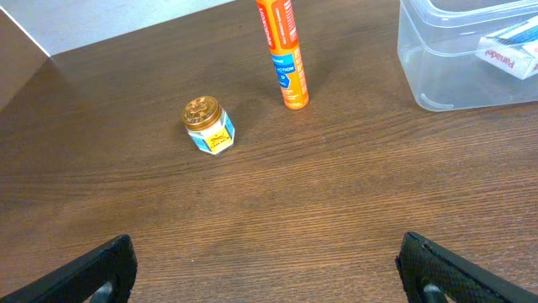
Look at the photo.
Scanning the image from right to left, would you reach the jar before or after the gripper?

after

In image coordinates where y increases downward, which object has the smaller y value: the orange tube or the jar?

the orange tube

